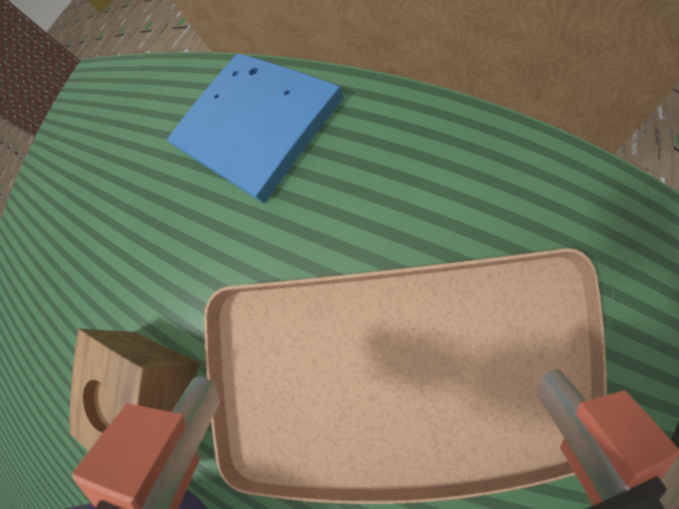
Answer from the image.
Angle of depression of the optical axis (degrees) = 73
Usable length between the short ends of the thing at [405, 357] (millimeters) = 199
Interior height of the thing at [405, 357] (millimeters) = 13
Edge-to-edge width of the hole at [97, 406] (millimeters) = 30
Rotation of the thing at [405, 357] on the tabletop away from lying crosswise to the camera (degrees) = 4
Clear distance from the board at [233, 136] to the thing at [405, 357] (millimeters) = 49
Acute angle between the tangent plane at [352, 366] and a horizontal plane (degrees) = 0
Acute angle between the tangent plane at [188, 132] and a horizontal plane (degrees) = 0
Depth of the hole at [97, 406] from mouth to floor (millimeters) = 9
